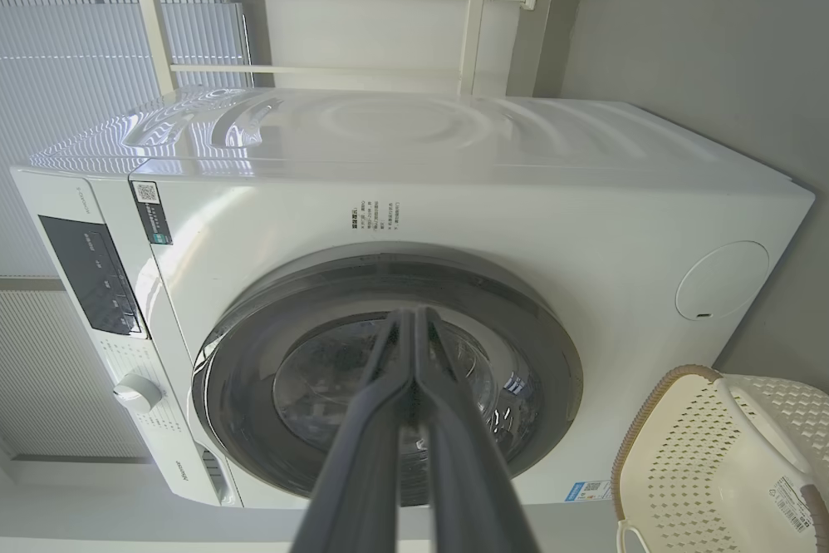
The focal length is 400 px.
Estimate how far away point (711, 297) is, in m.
0.430
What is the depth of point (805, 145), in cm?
39.4
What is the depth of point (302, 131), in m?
0.455
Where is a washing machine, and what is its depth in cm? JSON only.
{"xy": [258, 214], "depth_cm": 36.8}
